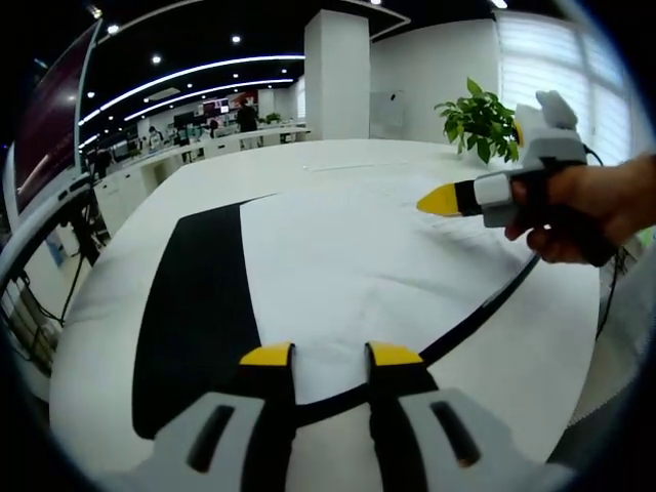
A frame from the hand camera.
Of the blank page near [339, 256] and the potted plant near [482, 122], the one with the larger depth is the potted plant.
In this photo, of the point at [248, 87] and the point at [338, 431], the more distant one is the point at [248, 87].
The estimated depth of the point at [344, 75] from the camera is 217 cm.
